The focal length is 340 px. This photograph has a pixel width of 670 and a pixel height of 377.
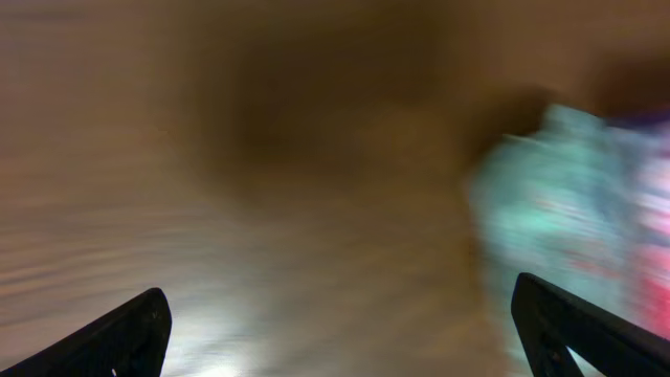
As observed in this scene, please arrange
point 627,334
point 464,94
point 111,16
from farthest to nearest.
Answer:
point 464,94 > point 111,16 > point 627,334

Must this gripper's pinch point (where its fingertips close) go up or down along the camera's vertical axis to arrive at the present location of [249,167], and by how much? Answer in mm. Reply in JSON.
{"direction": "up", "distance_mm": 44}

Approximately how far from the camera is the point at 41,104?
14.1cm

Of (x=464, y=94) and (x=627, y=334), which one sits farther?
(x=464, y=94)

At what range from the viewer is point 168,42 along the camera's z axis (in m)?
0.147

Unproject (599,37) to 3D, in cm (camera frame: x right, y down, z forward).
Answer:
(14.3, -8.0, 17.9)

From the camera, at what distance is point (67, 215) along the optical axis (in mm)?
146

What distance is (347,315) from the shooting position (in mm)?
168

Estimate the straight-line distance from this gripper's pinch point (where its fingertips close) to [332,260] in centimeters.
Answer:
7.0

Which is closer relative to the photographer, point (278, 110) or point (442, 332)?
point (278, 110)

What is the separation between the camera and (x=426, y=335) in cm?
17.5

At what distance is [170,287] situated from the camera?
0.154 meters

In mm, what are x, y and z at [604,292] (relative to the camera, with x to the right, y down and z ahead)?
(116, 45, 142)

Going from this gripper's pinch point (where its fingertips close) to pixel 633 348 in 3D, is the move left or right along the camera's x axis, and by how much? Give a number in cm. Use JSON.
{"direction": "right", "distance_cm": 5.2}

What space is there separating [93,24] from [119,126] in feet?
0.142

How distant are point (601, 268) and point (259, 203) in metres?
0.150

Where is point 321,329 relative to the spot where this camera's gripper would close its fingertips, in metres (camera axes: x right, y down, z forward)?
(-0.005, 0.035, 0.072)

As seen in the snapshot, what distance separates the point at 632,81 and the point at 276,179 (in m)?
0.199

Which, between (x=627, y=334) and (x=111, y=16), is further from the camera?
(x=111, y=16)

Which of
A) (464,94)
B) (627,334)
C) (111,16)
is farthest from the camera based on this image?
(464,94)

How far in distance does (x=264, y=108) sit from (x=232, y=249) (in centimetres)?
6.7

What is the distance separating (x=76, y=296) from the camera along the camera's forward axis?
0.488ft

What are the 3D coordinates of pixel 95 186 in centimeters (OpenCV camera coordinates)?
(-10.3, 0.0, 14.7)

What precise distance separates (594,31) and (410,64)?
0.342ft

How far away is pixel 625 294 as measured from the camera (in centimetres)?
14.7

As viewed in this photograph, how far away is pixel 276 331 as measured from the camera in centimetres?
16.3

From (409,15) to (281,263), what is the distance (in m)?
0.134
